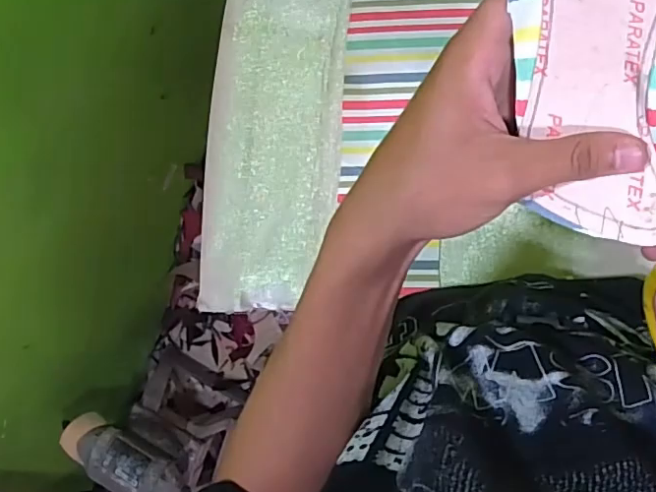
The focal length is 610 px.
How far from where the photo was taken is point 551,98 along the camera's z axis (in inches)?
9.49

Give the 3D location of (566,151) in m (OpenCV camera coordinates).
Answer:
(0.093, -0.039, 0.227)

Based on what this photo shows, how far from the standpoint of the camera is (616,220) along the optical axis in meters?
0.235

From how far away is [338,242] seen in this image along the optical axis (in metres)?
0.277

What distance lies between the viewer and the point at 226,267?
731 mm

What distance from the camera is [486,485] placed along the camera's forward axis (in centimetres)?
24.7

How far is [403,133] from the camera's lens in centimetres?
24.7

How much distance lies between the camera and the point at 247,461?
13.41 inches

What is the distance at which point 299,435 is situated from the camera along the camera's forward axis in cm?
32.2

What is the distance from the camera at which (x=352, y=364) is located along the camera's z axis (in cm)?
31.1
